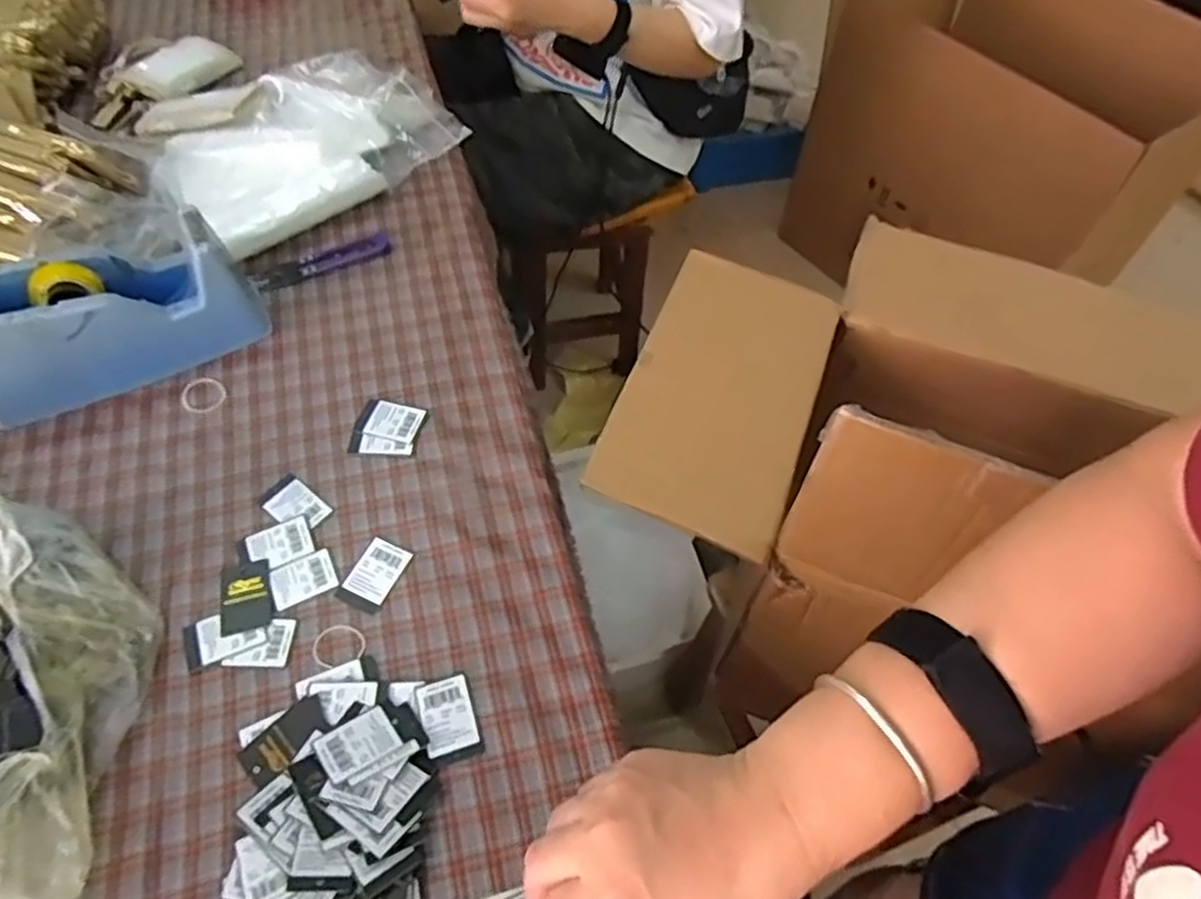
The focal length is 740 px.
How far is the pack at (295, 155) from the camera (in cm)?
71.9
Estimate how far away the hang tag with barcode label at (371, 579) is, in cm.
49.7
